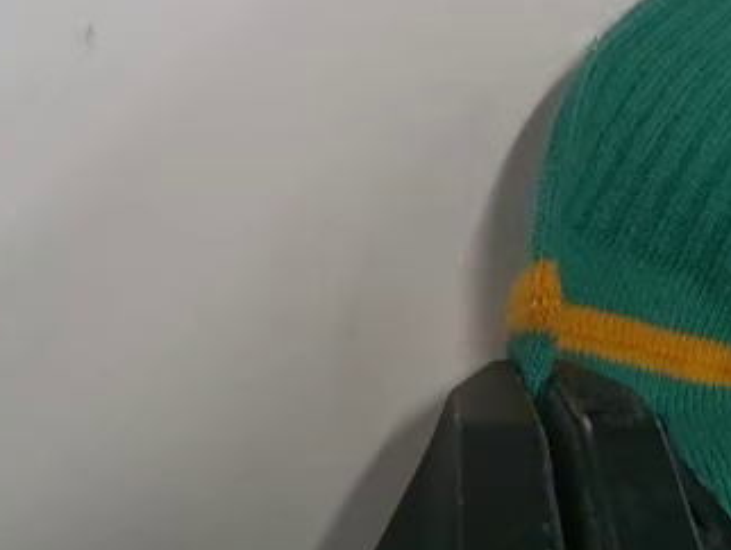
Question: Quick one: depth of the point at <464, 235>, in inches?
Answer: 4.1 in

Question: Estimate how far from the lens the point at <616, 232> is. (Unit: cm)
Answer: 10.4 cm

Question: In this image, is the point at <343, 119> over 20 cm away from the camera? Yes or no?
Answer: no

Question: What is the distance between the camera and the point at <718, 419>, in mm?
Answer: 97 mm

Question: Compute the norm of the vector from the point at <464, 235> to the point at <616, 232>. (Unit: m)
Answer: 0.018 m

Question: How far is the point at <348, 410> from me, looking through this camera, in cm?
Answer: 9.5 cm

